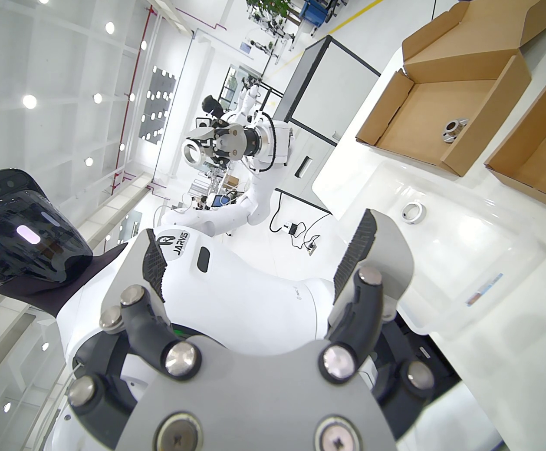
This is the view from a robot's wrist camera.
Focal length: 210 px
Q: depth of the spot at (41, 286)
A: 313 millimetres
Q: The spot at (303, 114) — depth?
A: 975 millimetres
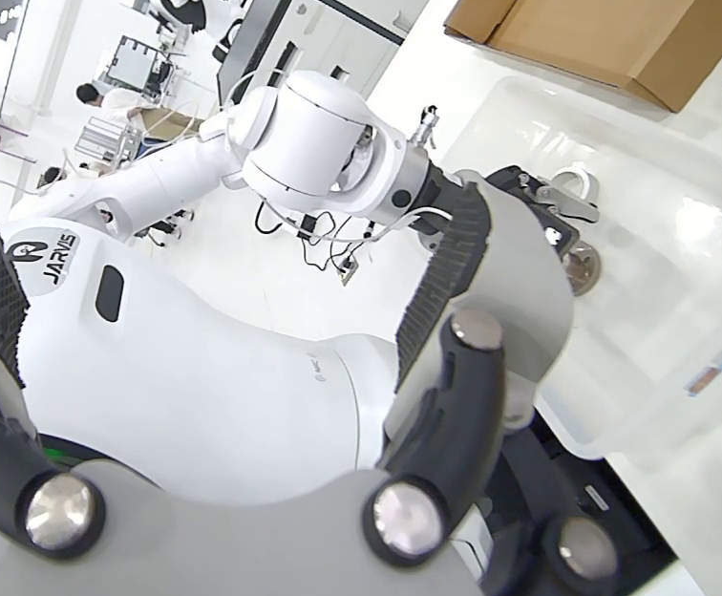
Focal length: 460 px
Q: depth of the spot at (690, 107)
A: 436 millimetres
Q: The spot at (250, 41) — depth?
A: 998 millimetres
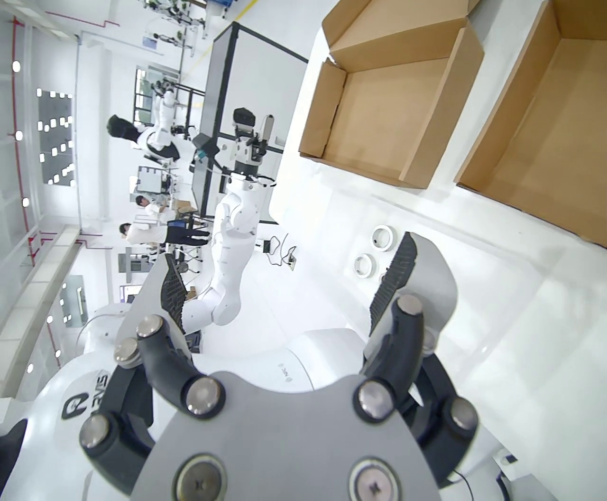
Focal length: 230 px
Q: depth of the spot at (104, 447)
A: 57 millimetres
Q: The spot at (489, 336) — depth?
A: 277 millimetres
